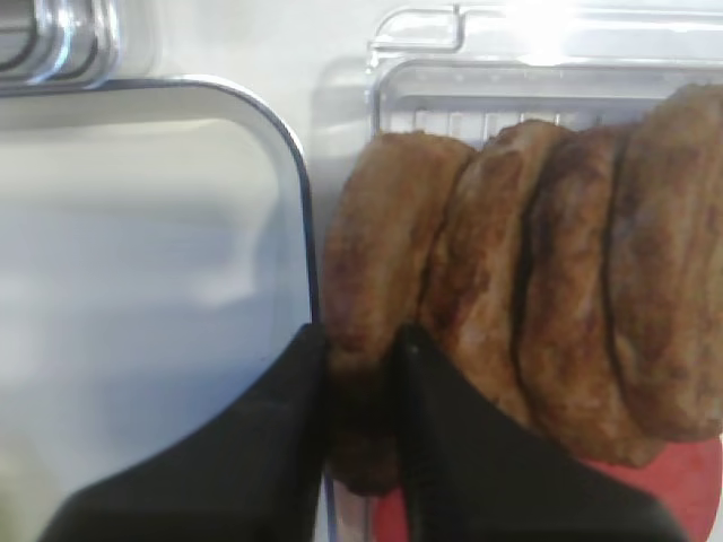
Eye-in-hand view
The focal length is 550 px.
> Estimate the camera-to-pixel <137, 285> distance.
183 mm
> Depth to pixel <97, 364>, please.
189 mm
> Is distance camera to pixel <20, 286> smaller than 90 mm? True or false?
False
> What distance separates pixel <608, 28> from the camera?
167 mm
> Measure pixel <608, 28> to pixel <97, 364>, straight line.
196 mm
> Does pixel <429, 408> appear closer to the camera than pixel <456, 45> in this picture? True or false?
True
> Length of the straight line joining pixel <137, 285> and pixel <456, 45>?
127 mm
